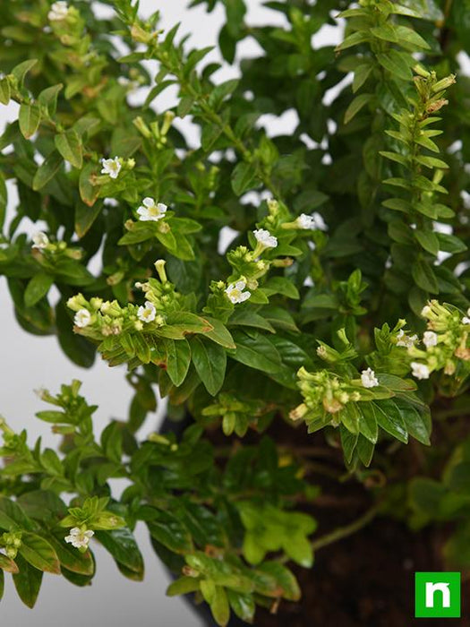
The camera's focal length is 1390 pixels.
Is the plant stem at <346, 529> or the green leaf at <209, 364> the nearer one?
The green leaf, I think.
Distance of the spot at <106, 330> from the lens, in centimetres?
Maybe 49.7 centimetres.
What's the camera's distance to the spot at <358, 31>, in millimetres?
Somewhere near 541 millimetres.
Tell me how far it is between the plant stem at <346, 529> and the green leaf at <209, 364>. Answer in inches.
Close to 8.8 inches.
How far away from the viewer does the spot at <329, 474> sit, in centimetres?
Roughly 73.9 centimetres.
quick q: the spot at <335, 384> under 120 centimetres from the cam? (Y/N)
Y
